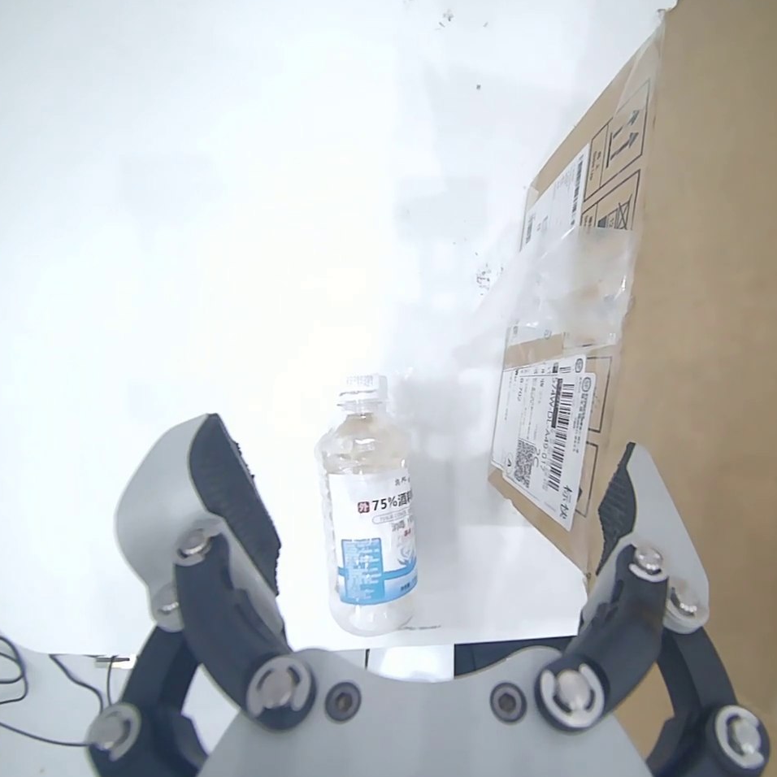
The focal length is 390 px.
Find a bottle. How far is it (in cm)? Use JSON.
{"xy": [366, 485], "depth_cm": 25.2}
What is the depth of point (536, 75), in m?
0.283
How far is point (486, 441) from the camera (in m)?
0.321
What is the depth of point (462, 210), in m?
0.292
